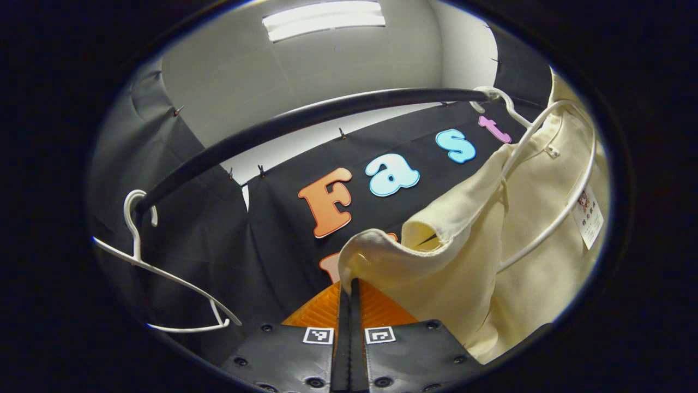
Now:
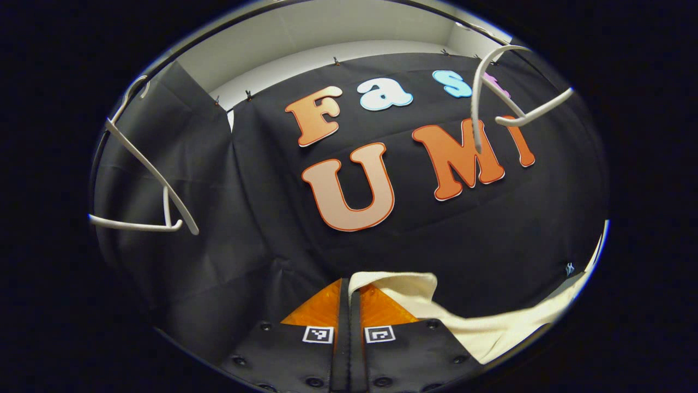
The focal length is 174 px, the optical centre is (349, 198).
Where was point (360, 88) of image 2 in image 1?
[368, 170]
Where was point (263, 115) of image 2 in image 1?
[277, 197]
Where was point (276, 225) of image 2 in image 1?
[296, 305]
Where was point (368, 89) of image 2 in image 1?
[376, 170]
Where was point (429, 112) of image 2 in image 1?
[435, 188]
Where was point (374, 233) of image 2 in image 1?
hidden
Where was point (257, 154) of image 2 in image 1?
[275, 238]
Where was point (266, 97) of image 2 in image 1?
[279, 177]
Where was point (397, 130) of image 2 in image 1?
[406, 216]
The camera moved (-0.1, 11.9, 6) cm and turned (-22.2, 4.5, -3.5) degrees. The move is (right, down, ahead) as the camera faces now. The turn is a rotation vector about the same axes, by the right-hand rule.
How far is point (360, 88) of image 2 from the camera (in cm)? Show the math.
In image 1: (368, 170)
Lens distortion: too large to triangulate
Depth: about 63.9 cm
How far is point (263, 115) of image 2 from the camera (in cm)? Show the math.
In image 1: (277, 197)
Lens distortion: too large to triangulate
Depth: about 68.0 cm
